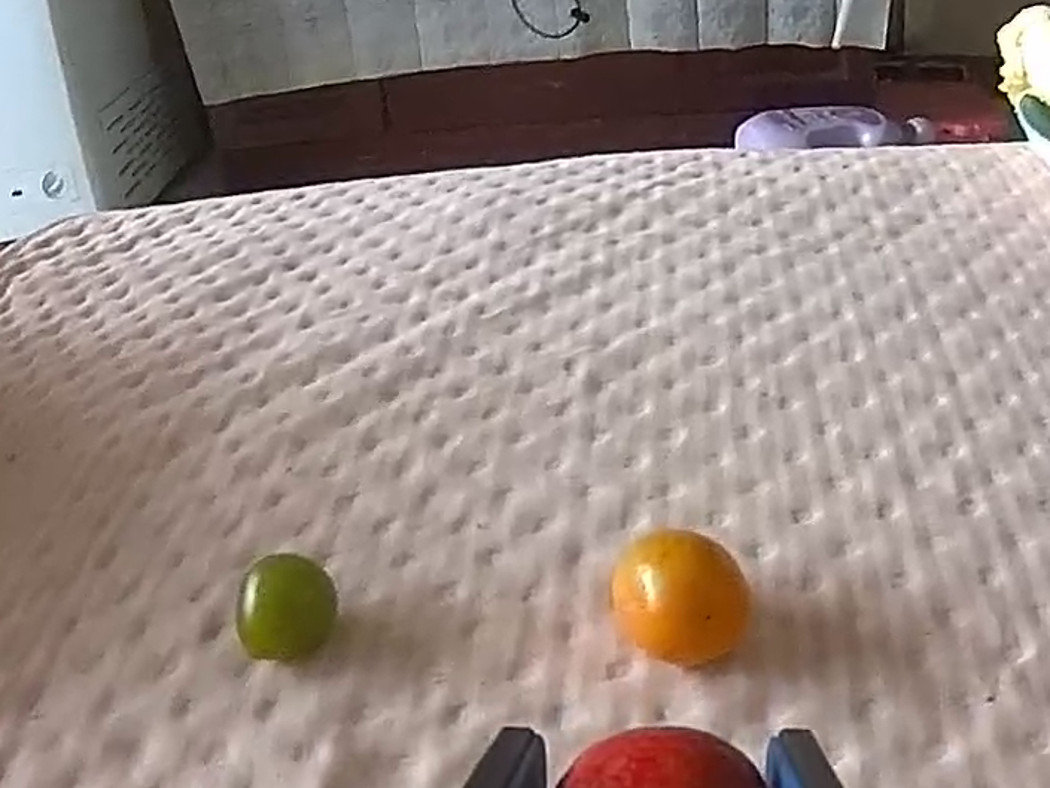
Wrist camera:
[request] Suppose a light puff of air blows the small green fruit located at (283, 593) slightly toward the camera's right. Do the small green fruit located at (283, 593) and the orange-yellow fruit located at (679, 601) end up closer together or further apart?
[reply] Closer together.
[request] If a sideways scanning beam hits the small green fruit located at (283, 593) after the orange-yellow fruit located at (679, 601), is it travelling toward the left or right?
[reply] Left.
